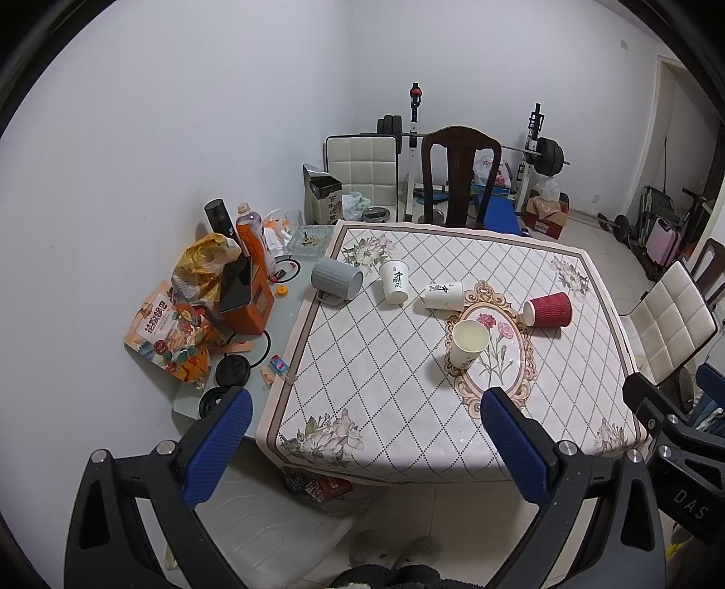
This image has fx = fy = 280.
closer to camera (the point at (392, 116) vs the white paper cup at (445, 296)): the white paper cup at (445, 296)
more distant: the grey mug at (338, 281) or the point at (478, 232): the point at (478, 232)
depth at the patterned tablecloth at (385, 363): 57 centimeters
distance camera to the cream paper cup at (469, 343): 50 centimeters
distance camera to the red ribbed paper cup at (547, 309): 55 centimeters
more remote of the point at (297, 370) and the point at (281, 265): the point at (281, 265)
